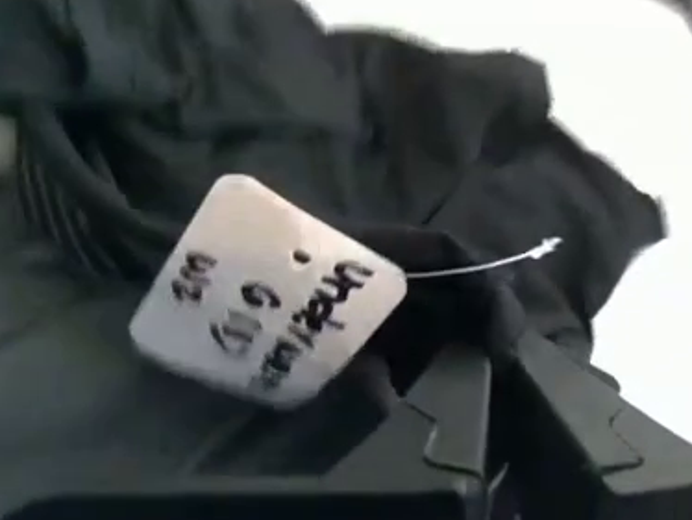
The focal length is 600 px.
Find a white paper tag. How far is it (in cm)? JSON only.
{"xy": [269, 315], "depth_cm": 12.0}
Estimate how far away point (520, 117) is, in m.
0.198
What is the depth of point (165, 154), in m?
0.157
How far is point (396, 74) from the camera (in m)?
0.203
